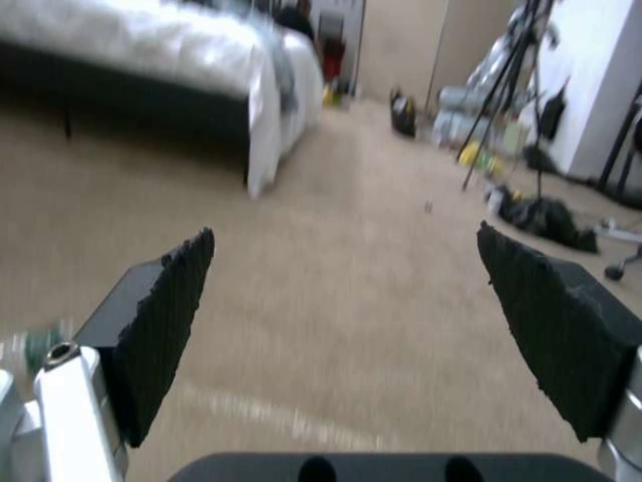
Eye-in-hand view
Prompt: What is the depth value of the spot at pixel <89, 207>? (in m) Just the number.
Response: 1.3

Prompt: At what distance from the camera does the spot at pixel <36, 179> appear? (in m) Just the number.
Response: 1.3

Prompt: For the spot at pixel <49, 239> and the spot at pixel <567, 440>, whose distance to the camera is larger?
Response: spot at pixel <49, 239>

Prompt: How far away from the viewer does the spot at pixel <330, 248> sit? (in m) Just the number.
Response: 1.4

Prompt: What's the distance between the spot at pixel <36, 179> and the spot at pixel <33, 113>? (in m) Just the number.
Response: 0.8

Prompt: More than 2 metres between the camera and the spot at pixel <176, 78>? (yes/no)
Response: No

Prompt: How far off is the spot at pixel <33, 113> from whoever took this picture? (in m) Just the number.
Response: 1.9

